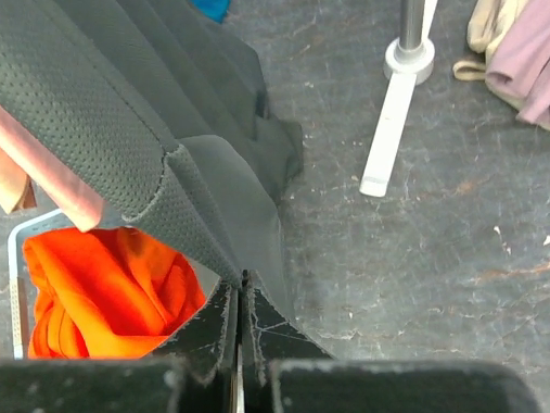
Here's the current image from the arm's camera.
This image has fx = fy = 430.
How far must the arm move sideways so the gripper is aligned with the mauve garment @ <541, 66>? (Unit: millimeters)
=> 302 millimeters right.
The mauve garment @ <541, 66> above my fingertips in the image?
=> Yes.
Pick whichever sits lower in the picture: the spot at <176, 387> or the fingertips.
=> The spot at <176, 387>.
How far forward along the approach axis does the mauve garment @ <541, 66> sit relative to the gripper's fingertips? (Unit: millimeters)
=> Approx. 317 millimeters.
